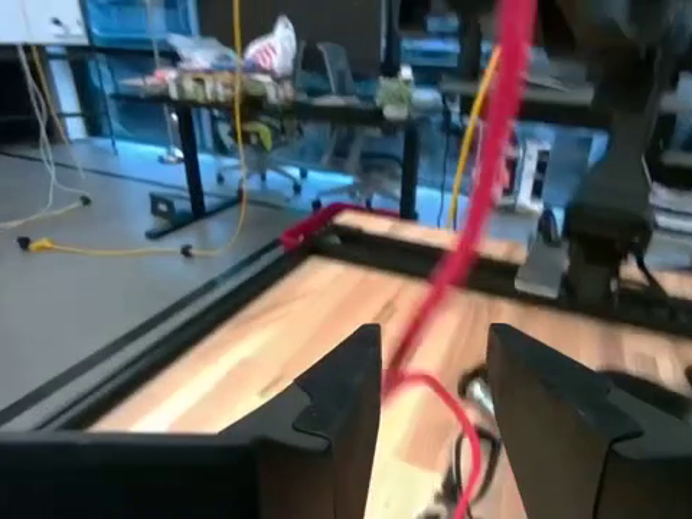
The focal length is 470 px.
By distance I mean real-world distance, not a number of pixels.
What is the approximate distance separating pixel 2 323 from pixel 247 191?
1.815 metres

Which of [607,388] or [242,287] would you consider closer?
[607,388]

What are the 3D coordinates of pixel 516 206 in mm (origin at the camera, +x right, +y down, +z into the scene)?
(1154, -355, 3074)

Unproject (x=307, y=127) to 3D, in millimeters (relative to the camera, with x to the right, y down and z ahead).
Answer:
(-258, -909, 3252)

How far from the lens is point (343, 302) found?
0.556 meters

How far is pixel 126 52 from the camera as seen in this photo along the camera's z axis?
159.37 inches

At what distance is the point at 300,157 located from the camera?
3364 mm

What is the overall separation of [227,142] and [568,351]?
3.519 meters

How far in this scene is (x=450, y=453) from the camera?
0.354 meters

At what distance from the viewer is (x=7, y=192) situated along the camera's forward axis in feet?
11.064

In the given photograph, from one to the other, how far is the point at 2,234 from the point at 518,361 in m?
3.319

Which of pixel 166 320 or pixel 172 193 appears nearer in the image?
pixel 166 320

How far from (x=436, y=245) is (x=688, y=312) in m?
0.313

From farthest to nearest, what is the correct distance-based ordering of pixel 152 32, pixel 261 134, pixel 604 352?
pixel 152 32 > pixel 261 134 > pixel 604 352

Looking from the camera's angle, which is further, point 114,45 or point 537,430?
point 114,45

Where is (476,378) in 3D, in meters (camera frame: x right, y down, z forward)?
(0.117, 0.106, 0.408)

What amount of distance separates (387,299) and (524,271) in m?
0.177

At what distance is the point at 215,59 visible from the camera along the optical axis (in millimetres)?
2324

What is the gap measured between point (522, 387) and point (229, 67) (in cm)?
243.8

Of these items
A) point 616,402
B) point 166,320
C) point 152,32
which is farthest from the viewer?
point 152,32

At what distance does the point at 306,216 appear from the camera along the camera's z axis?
3.035m

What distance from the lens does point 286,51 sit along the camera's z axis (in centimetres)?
300.7

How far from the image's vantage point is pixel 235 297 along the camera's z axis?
542 millimetres
